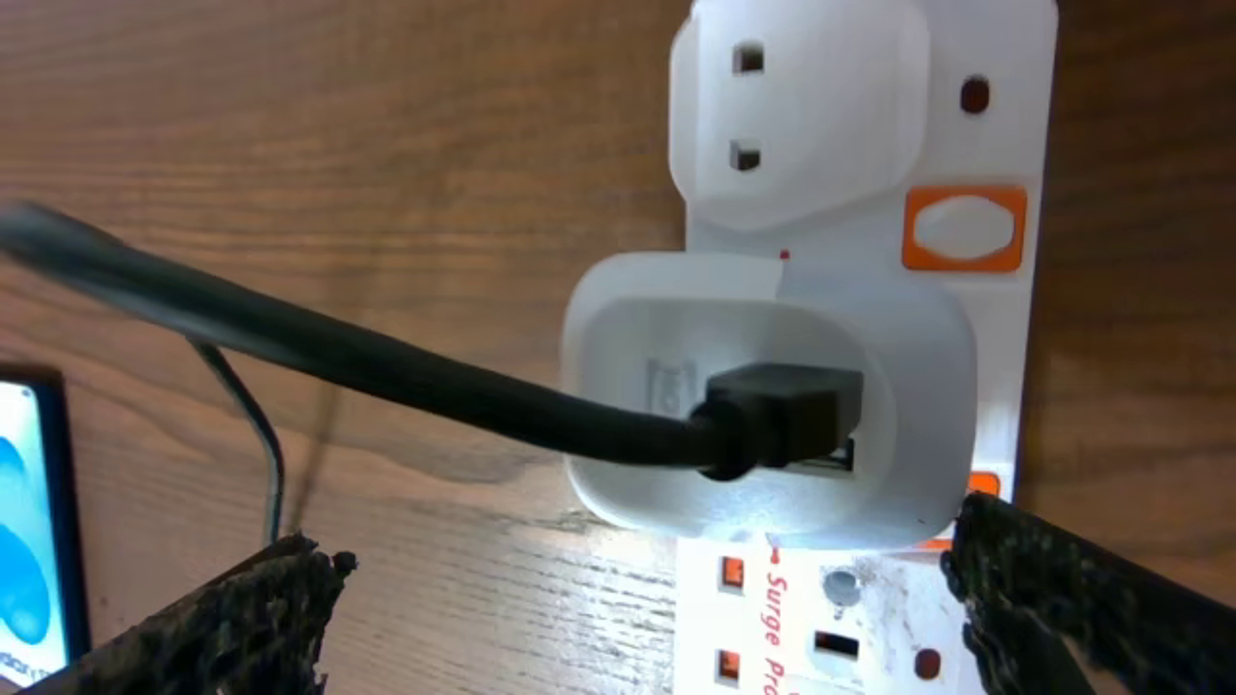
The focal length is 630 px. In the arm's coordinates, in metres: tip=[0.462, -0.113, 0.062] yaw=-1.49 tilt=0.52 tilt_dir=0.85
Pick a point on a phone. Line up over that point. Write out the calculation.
Phone: pixel (45, 636)
Where the gripper would land: (647, 536)
Gap right in the picture ≈ -0.317 m
Gap up in the picture ≈ -0.116 m
Picture right, in the arm's axes = (cos(yaw), sin(yaw)) = (cos(-1.49), sin(-1.49)) = (0.081, -0.997)
Picture up, in the arm's axes = (-sin(yaw), cos(yaw)) = (0.997, 0.081)
Move = gap right × picture right + gap up × picture up = -0.317 × (0.081, -0.997) + (-0.116) × (0.997, 0.081) = (-0.141, 0.307) m
New position = tip + move = (0.462, -0.113) + (-0.141, 0.307) = (0.321, 0.194) m
Length of the move = √((-0.141)² + 0.307²) = 0.338 m
Lined up to begin with (within 0.02 m)? 0.338 ≥ 0.02, so no
